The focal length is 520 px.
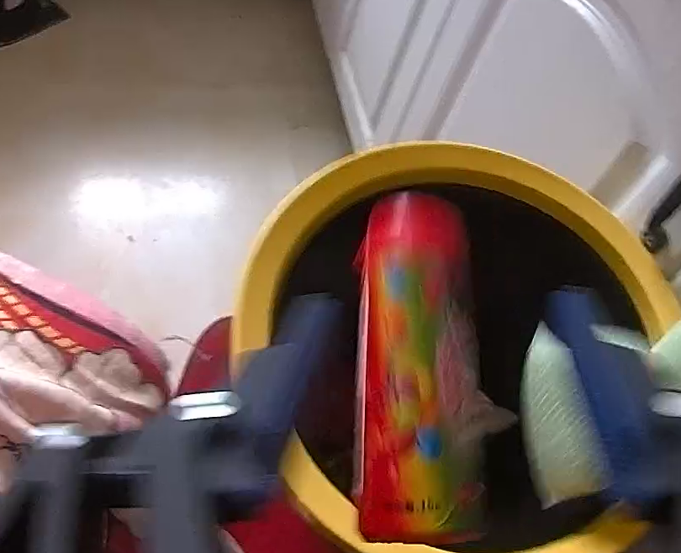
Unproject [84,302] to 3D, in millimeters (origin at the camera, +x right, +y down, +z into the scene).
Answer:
(-99, 14, 183)

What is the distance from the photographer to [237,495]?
0.072m

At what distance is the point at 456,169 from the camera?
0.325 m

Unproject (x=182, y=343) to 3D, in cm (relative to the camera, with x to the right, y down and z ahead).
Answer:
(-24.3, 10.7, 76.9)

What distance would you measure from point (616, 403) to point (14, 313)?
18.8 cm

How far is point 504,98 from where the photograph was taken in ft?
1.493

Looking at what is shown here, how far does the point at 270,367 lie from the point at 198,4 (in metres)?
1.349

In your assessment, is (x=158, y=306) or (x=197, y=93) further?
(x=197, y=93)

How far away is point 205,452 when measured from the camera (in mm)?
79

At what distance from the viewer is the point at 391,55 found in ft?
2.304

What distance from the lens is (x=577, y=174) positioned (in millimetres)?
373

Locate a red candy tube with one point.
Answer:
(418, 389)

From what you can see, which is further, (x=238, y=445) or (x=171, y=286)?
(x=171, y=286)

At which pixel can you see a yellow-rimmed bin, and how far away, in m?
[440, 156], 0.324 m

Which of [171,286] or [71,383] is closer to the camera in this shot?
[71,383]

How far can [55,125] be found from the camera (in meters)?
0.909

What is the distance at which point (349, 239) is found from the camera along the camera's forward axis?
32.9 cm

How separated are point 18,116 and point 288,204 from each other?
0.933 m

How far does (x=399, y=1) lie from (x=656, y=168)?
50.9 centimetres
